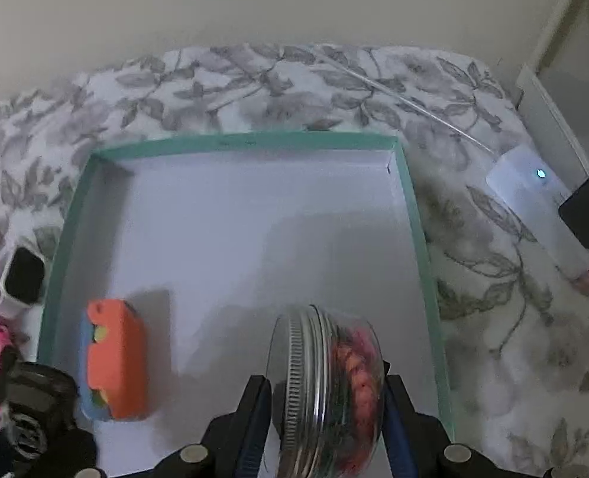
[request] In this picture, how far from the camera is the surface at column 488, row 329? I need it in cm. Round it. Write numbers in words.
[reply] twenty-one centimetres
[request] Is the surface at column 230, row 318 at less than 40 centimetres from the camera?
[reply] yes
[request] Of the surface at column 471, row 471 and the surface at column 302, row 409, which one is farther from the camera?
[reply] the surface at column 302, row 409
[request] Is it the surface at column 511, row 315 or the surface at column 254, row 178 that's closer to the camera?
[reply] the surface at column 511, row 315
[request] What is the depth value of the surface at column 69, row 110? I need it in cm. Round it. Write numbers in words.
[reply] thirty-two centimetres
[request] Please estimate how far the surface at column 230, row 318 lies from the surface at column 471, row 471. I need it in cm. Round it. Write numbers in words.
[reply] seventeen centimetres
[request] Between the surface at column 254, row 178 and the surface at column 488, row 329, what's the distance? I need it in cm. Round it. Write numbers in words.
[reply] nineteen centimetres
